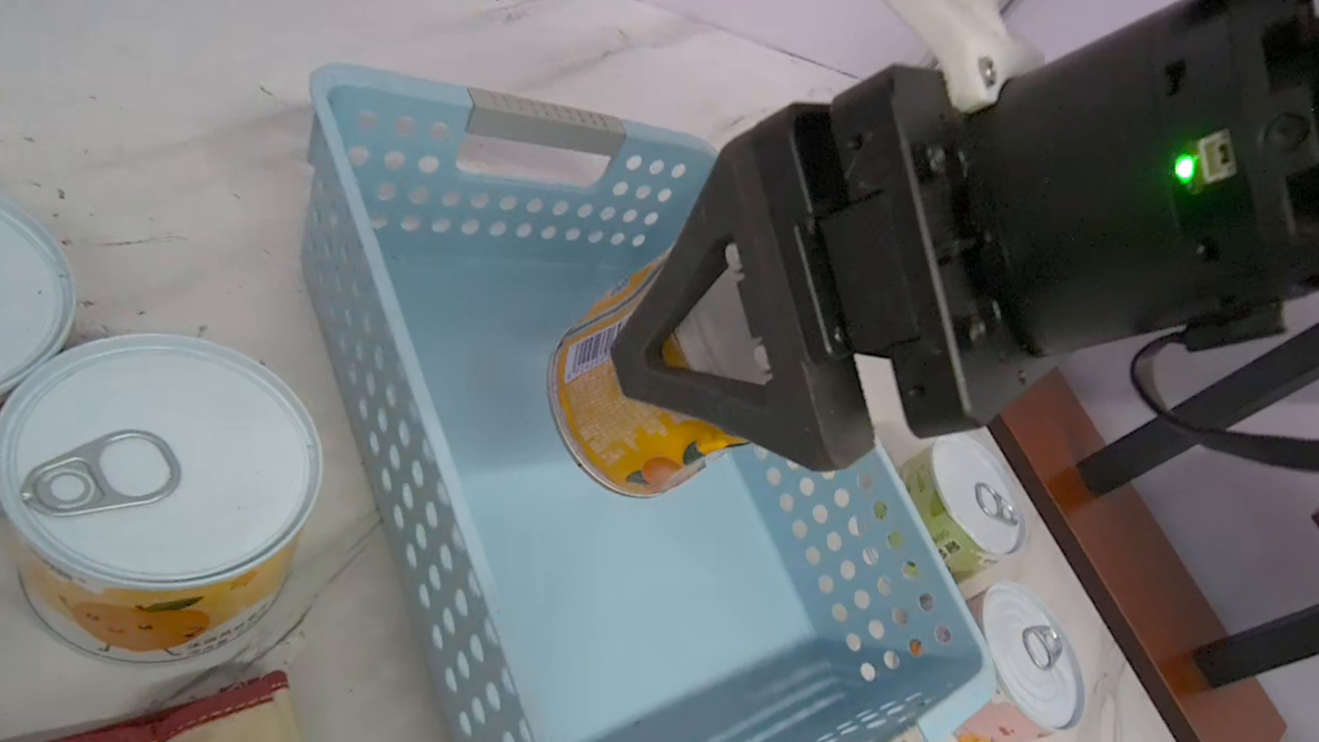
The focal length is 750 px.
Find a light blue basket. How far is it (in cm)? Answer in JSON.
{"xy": [697, 658], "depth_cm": 34.5}
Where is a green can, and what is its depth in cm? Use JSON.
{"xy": [956, 481], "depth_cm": 42.8}
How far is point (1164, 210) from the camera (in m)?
0.134
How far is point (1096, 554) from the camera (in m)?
0.575
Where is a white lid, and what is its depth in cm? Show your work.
Pixel: (222, 504)
Edge pixels: (156, 335), (156, 586)
Size in pixels = 586 − 335 = 251 px
Real size ≈ 7.2 cm
Distance from the camera = focal length × real size ÷ size in pixels = 750 × 7.2 ÷ 251 = 21.5 cm
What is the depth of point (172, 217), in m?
0.306
